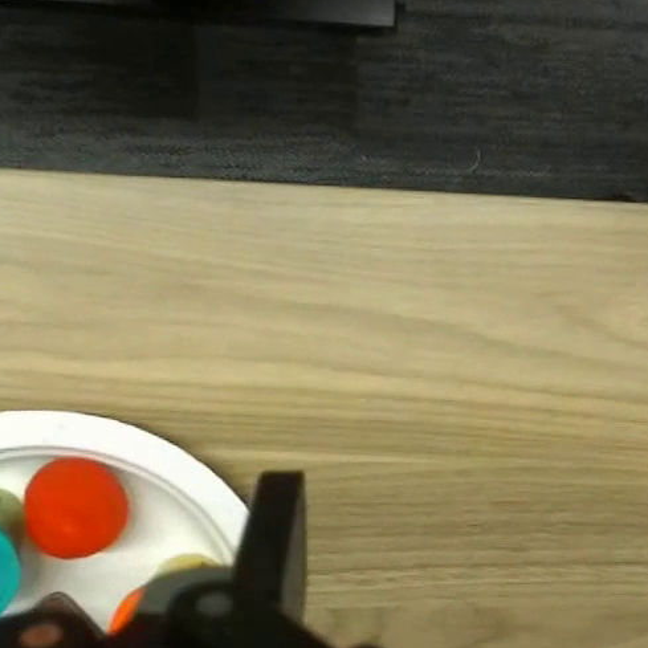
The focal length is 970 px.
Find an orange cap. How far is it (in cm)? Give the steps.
Pixel: (72, 497)
Endpoints: (24, 508), (127, 508)
Apparent size = 127 - 24 = 103 px
True size: about 4.5 cm
Distance = focal length * true size / apparent size = 970 * 4.5 / 103 = 42.4 cm
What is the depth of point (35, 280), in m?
0.435
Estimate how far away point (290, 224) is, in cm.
44.6
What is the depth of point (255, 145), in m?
1.460
